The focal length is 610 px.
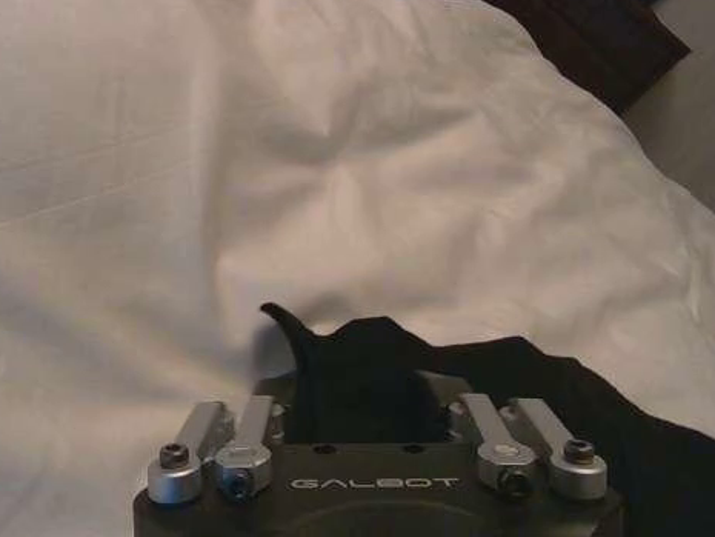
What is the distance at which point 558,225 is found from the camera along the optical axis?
51.0cm

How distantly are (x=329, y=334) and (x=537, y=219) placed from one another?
0.301 m

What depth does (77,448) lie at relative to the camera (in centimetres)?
14.4

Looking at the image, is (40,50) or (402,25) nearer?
(40,50)

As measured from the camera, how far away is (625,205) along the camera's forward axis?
71.8 centimetres

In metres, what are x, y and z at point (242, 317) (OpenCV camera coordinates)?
(-0.041, 0.017, 0.213)

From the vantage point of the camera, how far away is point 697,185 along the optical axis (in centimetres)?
314.5

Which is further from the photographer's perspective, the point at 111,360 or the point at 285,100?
the point at 285,100

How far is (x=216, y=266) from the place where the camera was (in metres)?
0.214

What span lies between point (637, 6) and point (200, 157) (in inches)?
109.45

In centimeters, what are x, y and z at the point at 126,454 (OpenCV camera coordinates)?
(-5.9, 4.8, 15.3)

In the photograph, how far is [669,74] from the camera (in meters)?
3.002

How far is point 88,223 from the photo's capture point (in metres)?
0.173

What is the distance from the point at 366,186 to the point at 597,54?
263.4 centimetres

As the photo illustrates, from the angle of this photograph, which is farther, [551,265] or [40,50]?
[551,265]

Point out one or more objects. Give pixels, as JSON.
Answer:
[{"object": "black sleeve", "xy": [360, 346]}]

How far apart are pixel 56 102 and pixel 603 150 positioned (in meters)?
0.829

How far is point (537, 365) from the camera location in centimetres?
30.3
